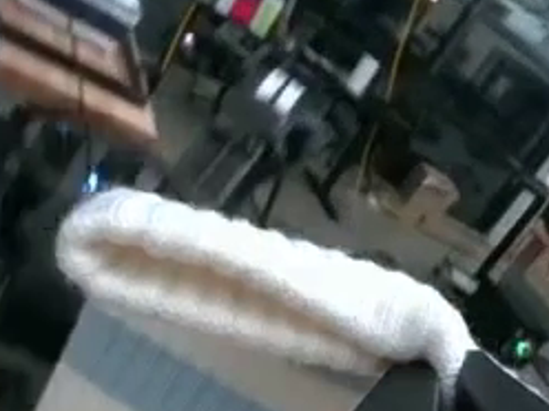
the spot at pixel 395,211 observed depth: 447cm
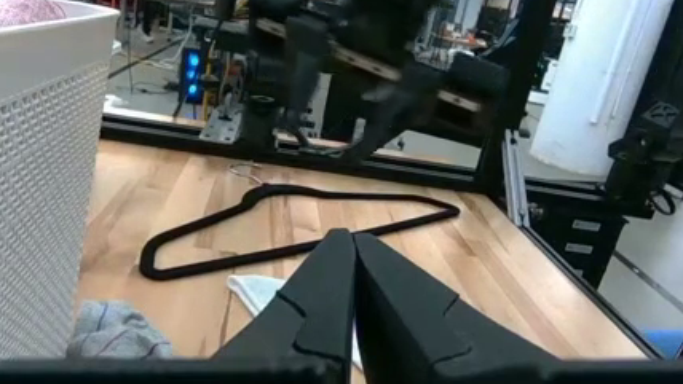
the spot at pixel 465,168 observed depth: 86cm
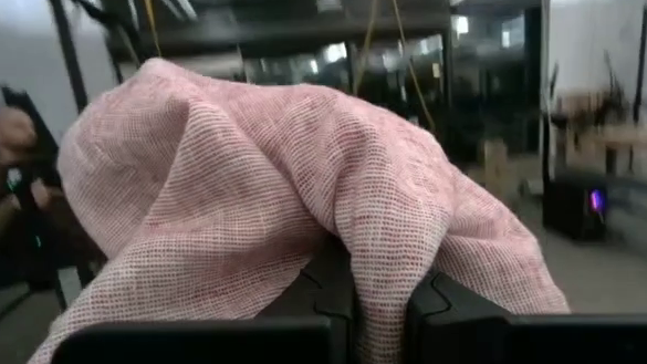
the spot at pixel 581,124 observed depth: 323cm
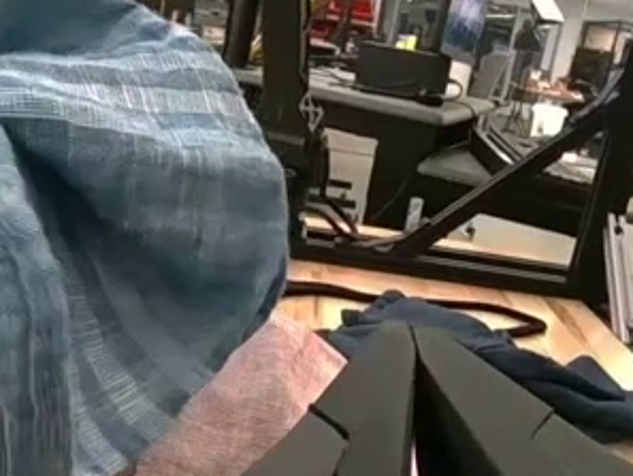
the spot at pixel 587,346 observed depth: 69cm
